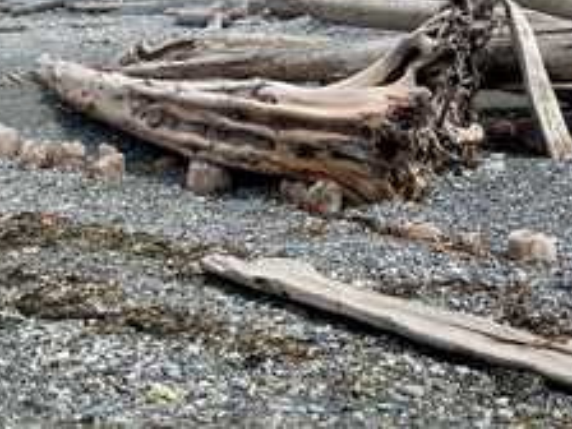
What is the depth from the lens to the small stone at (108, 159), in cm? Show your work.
Edge pixels: (88, 167), (125, 167)
Physical size across the view: about 24.3 cm
Size in the image = 125 - 88 = 37 px
Focal length: about 1450 px
Distance from the camera = focal length * physical size / size in the image = 1450 * 24.3 / 37 = 952.3 cm
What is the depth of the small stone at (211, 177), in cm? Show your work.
Edge pixels: (184, 177), (232, 177)
Physical size across the view: about 30.0 cm
Size in the image = 232 - 184 = 48 px
Distance from the camera = focal length * physical size / size in the image = 1450 * 30.0 / 48 = 906.2 cm
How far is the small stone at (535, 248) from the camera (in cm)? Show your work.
Edge pixels: (505, 243), (558, 250)
Physical size across the view: about 25.8 cm
Size in the image = sqrt((558 - 505)^2 + (250 - 243)^2) = 53 px
Distance from the camera = focal length * physical size / size in the image = 1450 * 25.8 / 53 = 705.8 cm
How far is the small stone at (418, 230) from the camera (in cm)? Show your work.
Edge pixels: (399, 228), (443, 234)
Physical size across the view: about 23.5 cm
Size in the image = sqrt((443 - 399)^2 + (234 - 228)^2) = 44 px
Distance from the camera = focal length * physical size / size in the image = 1450 * 23.5 / 44 = 774.4 cm
